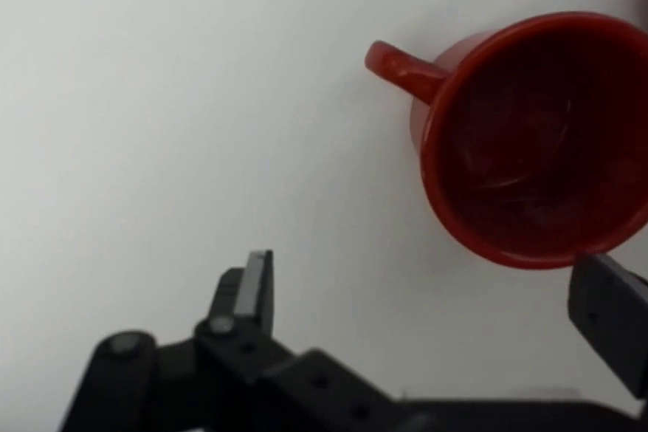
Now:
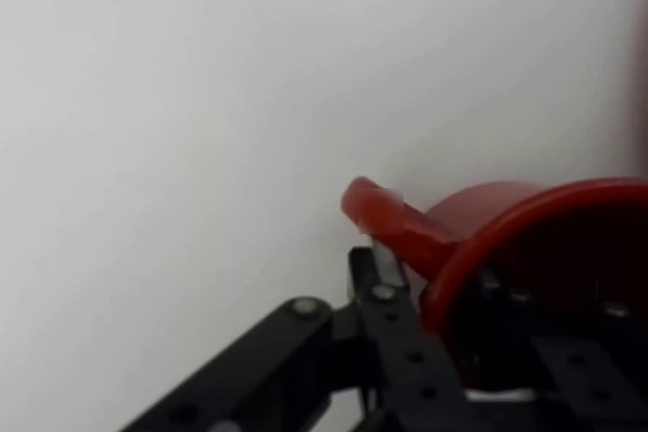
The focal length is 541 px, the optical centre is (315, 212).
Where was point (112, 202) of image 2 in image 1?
[212, 47]
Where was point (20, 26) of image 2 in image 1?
out of view
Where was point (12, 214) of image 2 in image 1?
[135, 59]
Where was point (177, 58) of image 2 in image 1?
out of view
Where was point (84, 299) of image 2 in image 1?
[194, 126]
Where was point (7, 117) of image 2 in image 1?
out of view
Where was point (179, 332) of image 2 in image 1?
[267, 150]
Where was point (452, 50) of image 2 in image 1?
out of view
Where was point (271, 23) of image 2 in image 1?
out of view
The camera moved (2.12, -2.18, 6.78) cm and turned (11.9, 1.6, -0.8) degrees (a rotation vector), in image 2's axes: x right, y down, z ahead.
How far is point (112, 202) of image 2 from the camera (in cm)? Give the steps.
Match in image 1: (212, 47)
Lens distortion: small
Corrected for the turn = (212, 47) rotated by (-11.9, -1.6, 0.8) degrees = (202, 162)
Shift in x = 202 − 112 = 90 px
Pixels from centre = 202 − 315 = -113 px
Depth = (focal length × move right − pixels from centre × move ahead) ÷ shift = (541 × 2.12 − (-113) × 6.78) ÷ 90 = (1146.92 − (-766.14)) ÷ 90 = 1913.06 ÷ 90 = 21.3 cm
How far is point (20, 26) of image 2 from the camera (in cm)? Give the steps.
Match in image 1: out of view, so can't triangulate
Estimated depth ≈ 20.4 cm
